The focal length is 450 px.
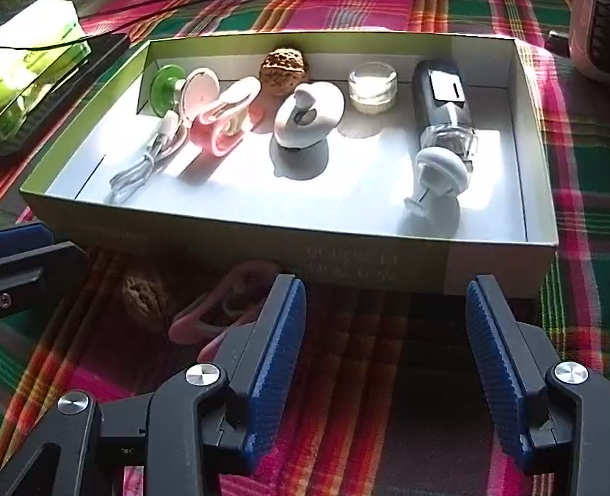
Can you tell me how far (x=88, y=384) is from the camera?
0.17m

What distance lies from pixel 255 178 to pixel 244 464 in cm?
16.7

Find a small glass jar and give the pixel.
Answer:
(372,87)

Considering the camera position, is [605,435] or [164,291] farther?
[164,291]

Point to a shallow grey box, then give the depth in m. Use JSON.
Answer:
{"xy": [495, 254], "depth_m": 0.140}

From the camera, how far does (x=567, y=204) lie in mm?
182

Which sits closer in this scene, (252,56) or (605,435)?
(605,435)

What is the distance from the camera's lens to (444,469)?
13.1 centimetres

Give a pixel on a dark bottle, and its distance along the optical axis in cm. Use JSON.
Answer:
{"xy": [444, 114], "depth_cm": 19.9}

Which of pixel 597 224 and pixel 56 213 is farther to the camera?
pixel 56 213

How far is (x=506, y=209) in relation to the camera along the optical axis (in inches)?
7.30

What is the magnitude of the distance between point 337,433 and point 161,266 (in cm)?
9.3

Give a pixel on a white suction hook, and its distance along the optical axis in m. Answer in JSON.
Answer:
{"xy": [438, 181], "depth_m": 0.183}

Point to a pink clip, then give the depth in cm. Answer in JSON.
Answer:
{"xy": [215, 306], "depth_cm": 16.7}

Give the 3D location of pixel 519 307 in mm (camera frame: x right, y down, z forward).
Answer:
(81, 25, 159)

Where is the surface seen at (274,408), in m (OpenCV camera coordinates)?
(-0.007, 0.034, 0.090)

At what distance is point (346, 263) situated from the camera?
163 millimetres

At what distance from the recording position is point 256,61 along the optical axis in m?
0.27

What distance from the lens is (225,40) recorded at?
261 mm

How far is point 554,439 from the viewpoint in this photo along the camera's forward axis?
0.07 metres

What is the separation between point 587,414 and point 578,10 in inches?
9.75

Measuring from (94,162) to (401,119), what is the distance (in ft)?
0.60
